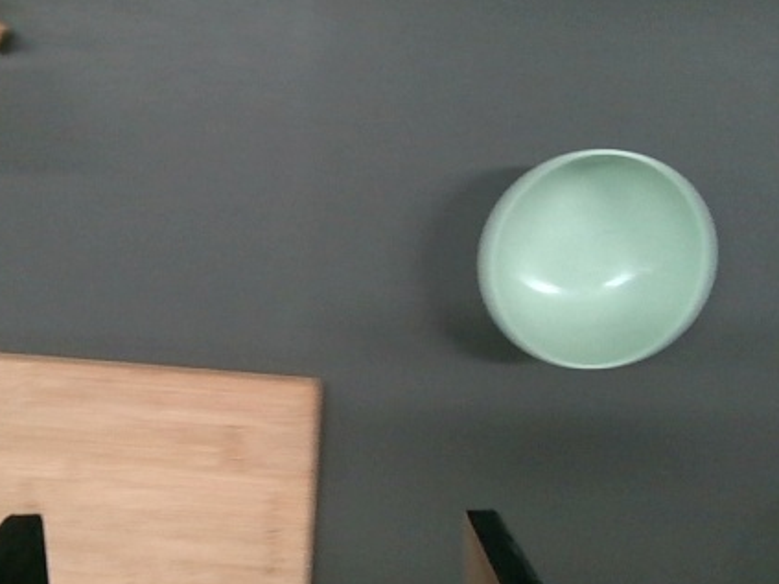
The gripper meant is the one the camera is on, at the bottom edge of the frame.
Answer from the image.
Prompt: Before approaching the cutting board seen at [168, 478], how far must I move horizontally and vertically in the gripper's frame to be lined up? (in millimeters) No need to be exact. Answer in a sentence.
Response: Shift 89 mm left and 109 mm down.

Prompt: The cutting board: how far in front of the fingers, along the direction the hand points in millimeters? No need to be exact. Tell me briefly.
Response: About 353 mm.

